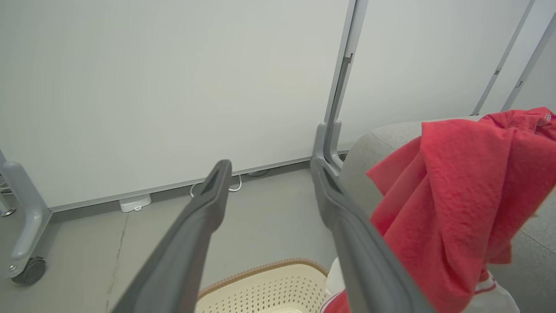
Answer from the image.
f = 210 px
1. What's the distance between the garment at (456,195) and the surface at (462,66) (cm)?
124.0 cm
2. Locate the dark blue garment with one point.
There isn't a dark blue garment in this view.
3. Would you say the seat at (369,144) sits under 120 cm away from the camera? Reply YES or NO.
YES
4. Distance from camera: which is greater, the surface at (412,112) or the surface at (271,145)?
The surface at (412,112)
